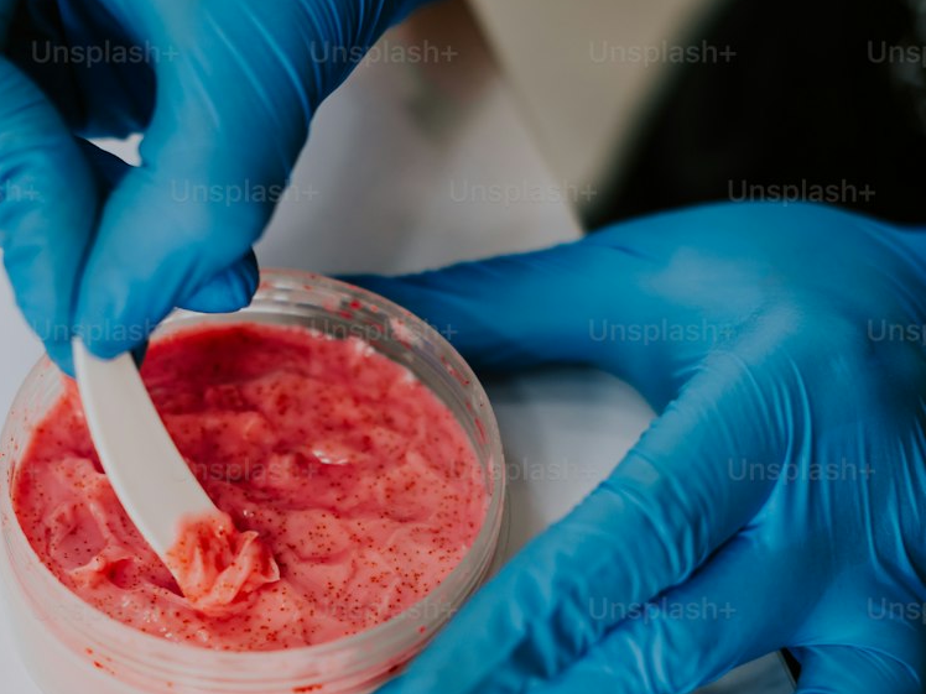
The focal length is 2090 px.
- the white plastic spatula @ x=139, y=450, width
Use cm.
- Approximately 1.0 centimeters
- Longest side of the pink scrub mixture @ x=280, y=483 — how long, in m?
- Approximately 0.072 meters
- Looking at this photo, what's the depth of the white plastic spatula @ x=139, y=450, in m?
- Approximately 0.301 meters
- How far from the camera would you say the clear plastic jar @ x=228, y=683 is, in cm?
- Approximately 29.5 centimeters
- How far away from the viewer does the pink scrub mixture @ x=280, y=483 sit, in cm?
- Approximately 32.4 centimeters
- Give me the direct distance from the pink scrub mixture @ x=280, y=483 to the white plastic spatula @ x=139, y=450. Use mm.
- Approximately 30 millimeters
